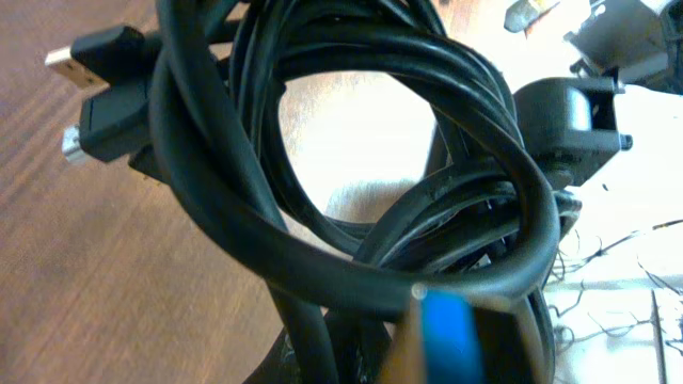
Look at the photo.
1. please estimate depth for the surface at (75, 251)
roughly 243 mm
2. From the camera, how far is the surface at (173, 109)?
roughly 61 mm
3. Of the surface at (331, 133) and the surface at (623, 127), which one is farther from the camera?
the surface at (331, 133)
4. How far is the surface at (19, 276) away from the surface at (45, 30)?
roughly 194 mm
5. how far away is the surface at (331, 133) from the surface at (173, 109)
roughly 302 mm
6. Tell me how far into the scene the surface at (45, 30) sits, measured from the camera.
roughly 275 mm
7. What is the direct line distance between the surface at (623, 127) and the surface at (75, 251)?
roughly 406 mm
